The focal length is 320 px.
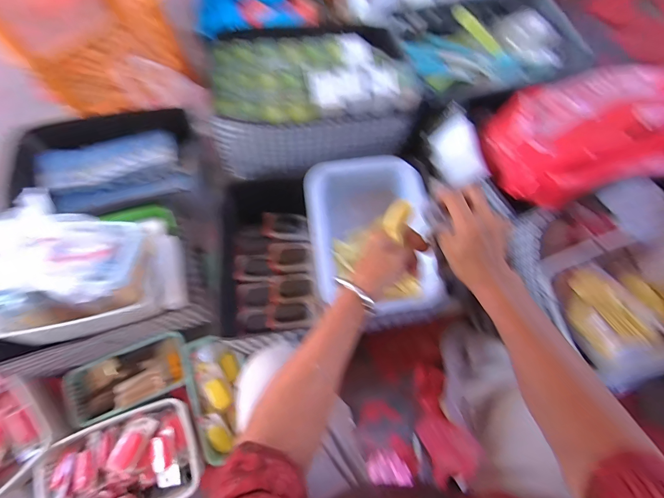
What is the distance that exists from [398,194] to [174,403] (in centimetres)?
64.3

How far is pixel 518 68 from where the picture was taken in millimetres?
878

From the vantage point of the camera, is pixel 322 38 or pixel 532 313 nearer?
pixel 532 313

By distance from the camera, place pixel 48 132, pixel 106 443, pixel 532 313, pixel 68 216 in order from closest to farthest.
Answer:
pixel 532 313
pixel 68 216
pixel 106 443
pixel 48 132

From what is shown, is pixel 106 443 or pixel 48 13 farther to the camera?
pixel 48 13

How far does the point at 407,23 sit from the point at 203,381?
3.604ft

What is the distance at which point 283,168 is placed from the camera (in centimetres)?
76.8

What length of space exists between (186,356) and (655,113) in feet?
3.19

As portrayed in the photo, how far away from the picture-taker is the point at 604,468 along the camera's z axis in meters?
0.28

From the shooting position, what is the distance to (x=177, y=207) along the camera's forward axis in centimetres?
80.8

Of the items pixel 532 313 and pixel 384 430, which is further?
pixel 384 430

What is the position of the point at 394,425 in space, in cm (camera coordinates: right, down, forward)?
(14.9, 42.2, 77.5)

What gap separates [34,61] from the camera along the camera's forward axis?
100.0cm

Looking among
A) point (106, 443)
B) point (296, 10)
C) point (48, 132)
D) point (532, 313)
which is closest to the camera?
point (532, 313)

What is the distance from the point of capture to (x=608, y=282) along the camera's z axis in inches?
20.99

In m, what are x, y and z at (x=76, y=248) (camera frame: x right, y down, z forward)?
(-0.436, -0.001, 0.552)

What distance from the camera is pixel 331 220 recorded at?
63.6 cm

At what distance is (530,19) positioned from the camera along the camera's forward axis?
2.855ft

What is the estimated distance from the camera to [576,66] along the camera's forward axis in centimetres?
89.1

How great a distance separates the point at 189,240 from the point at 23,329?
32.9 centimetres

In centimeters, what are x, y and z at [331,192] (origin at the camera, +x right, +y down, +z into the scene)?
(0.0, -11.0, 62.8)

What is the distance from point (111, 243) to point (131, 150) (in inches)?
17.51

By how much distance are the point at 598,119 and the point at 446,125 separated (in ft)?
0.82
